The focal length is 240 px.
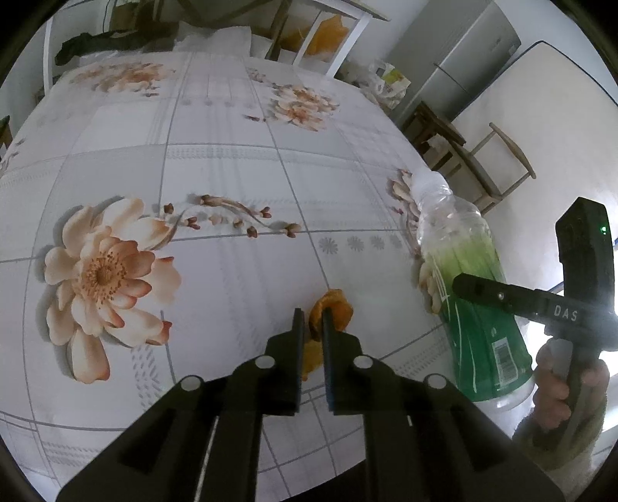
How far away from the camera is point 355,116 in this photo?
1.108 feet

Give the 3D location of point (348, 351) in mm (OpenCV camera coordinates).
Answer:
(15, 35, 86)

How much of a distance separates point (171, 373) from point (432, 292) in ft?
0.682

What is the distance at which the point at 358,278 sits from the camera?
0.549 ft

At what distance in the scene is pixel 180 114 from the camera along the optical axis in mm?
181

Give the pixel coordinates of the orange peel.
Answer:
(336, 311)

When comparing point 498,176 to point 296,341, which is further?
point 498,176

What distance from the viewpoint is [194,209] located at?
13.9 cm

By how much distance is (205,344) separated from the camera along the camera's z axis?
10.6 cm

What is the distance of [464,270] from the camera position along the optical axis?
0.520 ft

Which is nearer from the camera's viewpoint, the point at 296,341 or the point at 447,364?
the point at 296,341

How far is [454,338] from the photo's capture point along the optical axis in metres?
0.169

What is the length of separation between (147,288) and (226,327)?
4.8 cm

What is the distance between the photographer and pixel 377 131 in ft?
1.117

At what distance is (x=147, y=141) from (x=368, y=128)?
1.034 ft

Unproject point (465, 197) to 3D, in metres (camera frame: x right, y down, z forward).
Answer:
(1.129, -0.461, 1.413)

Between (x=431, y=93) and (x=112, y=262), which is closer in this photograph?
(x=112, y=262)

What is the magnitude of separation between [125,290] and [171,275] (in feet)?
0.095
